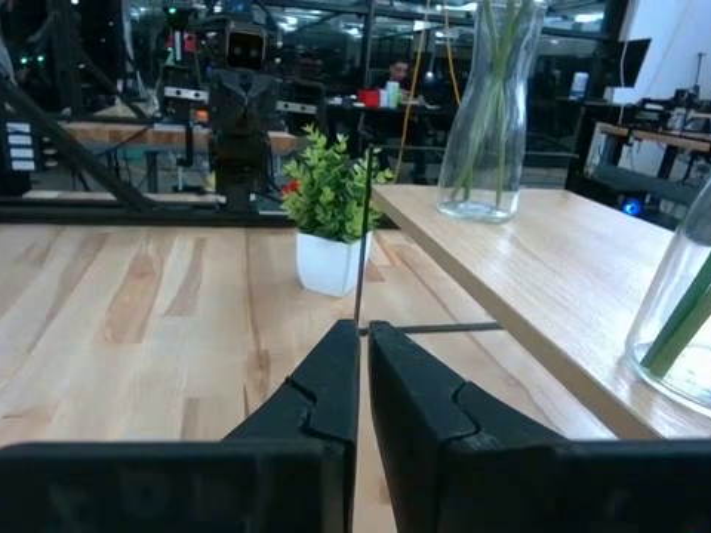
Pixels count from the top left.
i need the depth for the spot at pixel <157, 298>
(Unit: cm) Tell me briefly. The spot at pixel <157, 298> sits 49.2 cm from the camera.
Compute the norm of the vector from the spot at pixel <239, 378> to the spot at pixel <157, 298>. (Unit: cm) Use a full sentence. As the crow flies, the spot at pixel <239, 378> to the spot at pixel <157, 298> is 16.5 cm.
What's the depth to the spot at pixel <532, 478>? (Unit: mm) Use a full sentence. From the lens, the spot at pixel <532, 478> is about 40 mm away.
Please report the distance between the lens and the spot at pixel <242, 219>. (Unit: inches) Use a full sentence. Along the camera's viewing axis, the spot at pixel <242, 219> is 28.4 in out.
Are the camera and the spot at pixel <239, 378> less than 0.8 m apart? yes
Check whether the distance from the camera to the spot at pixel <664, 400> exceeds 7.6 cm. yes
